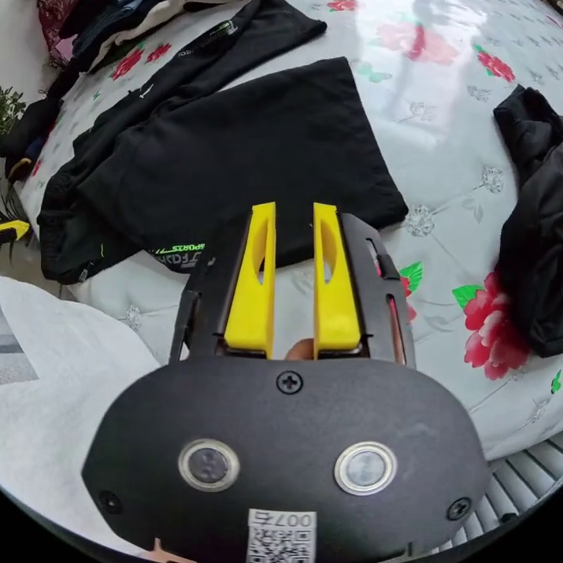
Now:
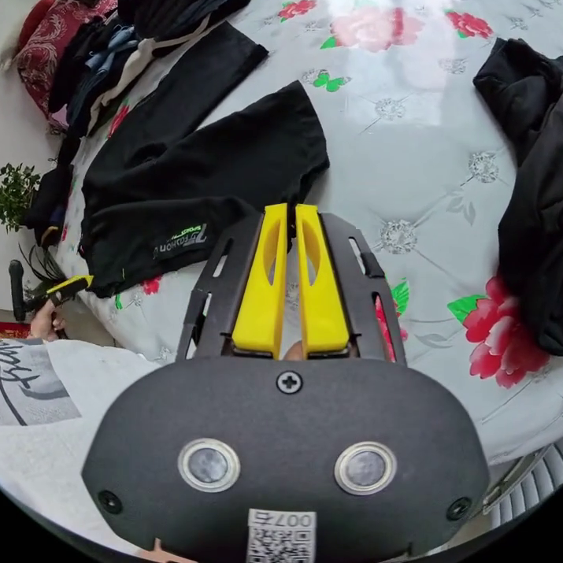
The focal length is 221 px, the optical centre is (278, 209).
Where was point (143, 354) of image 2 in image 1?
[107, 313]
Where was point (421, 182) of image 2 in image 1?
[442, 177]
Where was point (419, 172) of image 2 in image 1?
[441, 168]
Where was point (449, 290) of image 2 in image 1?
[455, 277]
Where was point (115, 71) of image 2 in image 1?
[139, 13]
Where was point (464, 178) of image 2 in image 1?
[476, 184]
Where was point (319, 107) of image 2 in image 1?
[360, 89]
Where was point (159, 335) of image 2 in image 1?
[128, 292]
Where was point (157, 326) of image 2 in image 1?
[130, 279]
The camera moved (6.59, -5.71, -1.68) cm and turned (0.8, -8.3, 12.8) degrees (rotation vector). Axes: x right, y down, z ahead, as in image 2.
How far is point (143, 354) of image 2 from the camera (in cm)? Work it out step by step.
Match in image 1: (107, 313)
Lens distortion: too large to triangulate
Estimated depth ≈ 36.7 cm
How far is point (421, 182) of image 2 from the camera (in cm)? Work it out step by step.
Match in image 1: (442, 177)
Lens distortion: too large to triangulate
Estimated depth ≈ 23.0 cm
